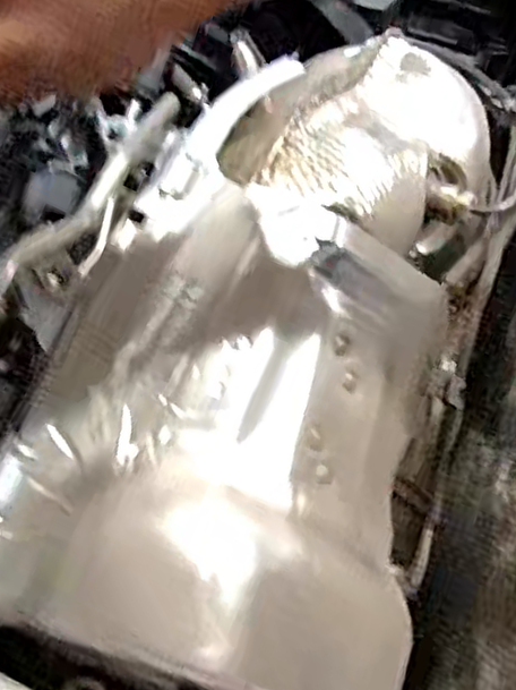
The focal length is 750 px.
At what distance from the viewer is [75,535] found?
0.898ft

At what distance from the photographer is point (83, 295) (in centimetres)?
31.4

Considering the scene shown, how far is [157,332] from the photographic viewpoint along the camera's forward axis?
30.7 cm

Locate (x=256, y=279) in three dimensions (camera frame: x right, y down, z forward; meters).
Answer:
(-0.001, -0.027, 0.311)

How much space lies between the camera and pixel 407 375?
0.347 metres

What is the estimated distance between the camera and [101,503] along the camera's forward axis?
0.280 metres

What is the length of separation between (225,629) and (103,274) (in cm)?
14.7

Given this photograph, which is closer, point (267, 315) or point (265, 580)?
point (265, 580)

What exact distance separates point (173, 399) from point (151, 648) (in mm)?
86

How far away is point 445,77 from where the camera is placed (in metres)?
0.478

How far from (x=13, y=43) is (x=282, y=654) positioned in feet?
0.679

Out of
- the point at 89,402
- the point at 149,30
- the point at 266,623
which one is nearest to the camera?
the point at 149,30

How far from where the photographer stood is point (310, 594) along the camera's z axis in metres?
0.277

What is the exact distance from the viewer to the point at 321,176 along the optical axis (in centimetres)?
35.2

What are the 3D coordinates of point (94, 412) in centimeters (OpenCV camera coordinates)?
(-6.4, 2.6, 29.6)

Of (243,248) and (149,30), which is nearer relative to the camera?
(149,30)

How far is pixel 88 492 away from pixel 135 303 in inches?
3.10

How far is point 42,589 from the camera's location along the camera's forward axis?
264mm

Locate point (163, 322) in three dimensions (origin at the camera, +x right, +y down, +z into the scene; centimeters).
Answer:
(-3.9, -1.0, 30.9)

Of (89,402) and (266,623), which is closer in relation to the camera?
(266,623)

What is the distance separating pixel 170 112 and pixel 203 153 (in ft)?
0.275

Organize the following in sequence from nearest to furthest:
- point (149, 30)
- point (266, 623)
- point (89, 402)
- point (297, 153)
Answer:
point (149, 30), point (266, 623), point (89, 402), point (297, 153)

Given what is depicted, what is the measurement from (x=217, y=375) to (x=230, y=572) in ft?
0.234
